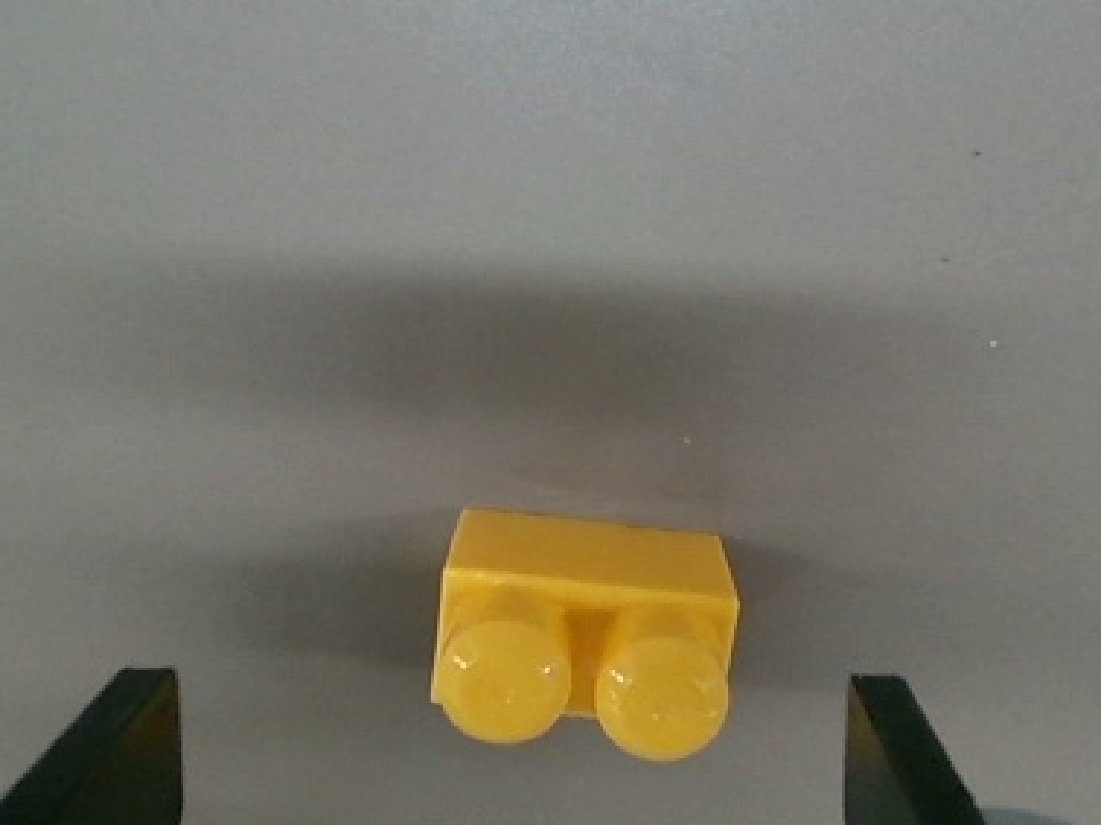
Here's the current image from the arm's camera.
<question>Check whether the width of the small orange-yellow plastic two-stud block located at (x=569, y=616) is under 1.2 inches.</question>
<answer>no</answer>
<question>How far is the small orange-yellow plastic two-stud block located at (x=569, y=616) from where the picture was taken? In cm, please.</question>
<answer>Looks like 24.3 centimeters.</answer>
